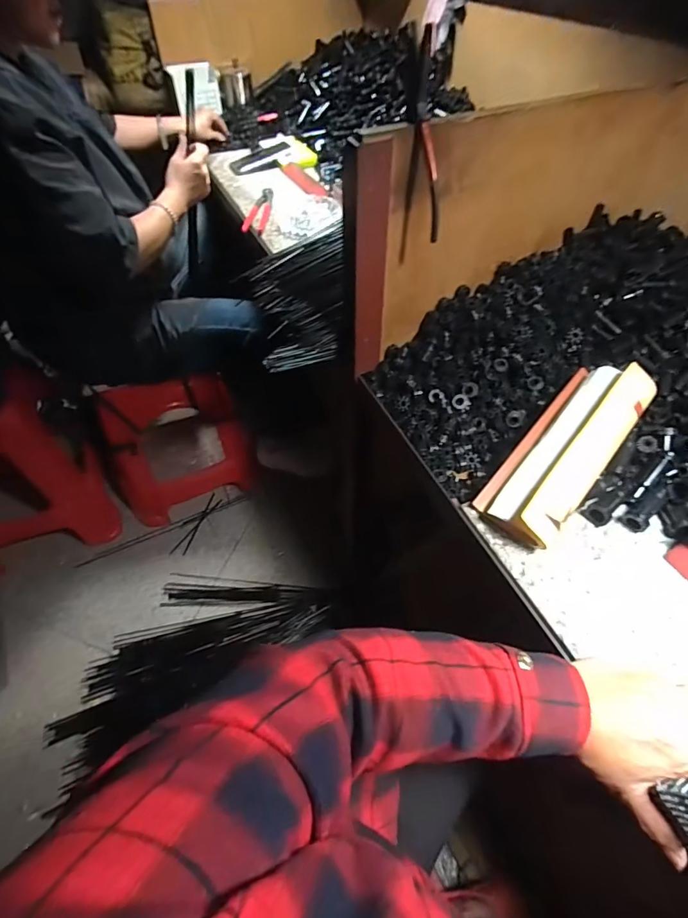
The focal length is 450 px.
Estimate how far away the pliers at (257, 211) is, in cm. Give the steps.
Edges: (268, 188), (247, 233)
Real size across the line of sight ≈ 10.5 cm
Size in pixels = √((268 − 247)² + (233 − 188)²) = 50 px
Distance = focal length × real size ÷ size in pixels = 450 × 10.5 ÷ 50 = 94.5 cm
